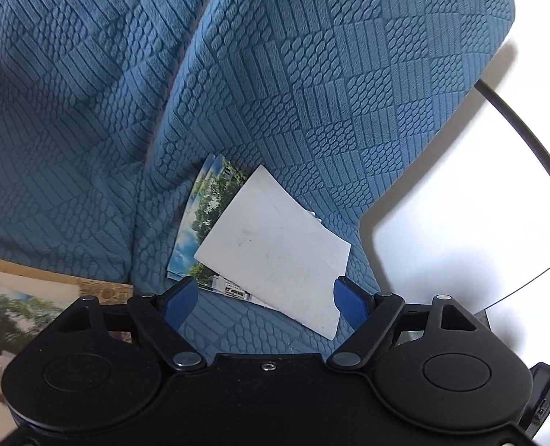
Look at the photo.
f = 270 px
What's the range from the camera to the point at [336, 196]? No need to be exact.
Somewhere near 42 cm.
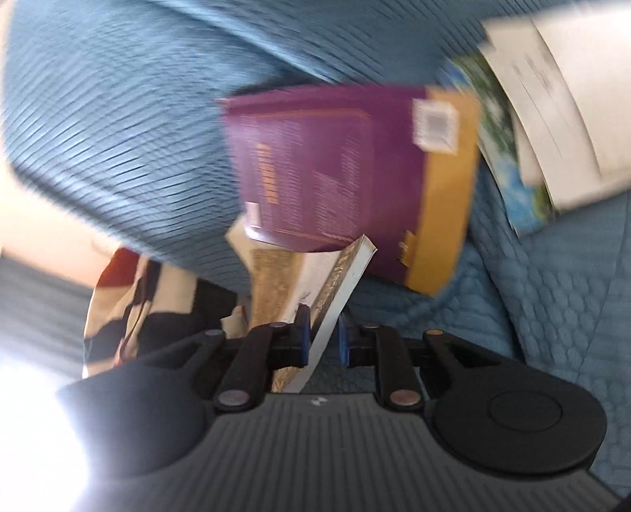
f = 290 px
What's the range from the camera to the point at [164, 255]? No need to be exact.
Somewhere near 41 cm.
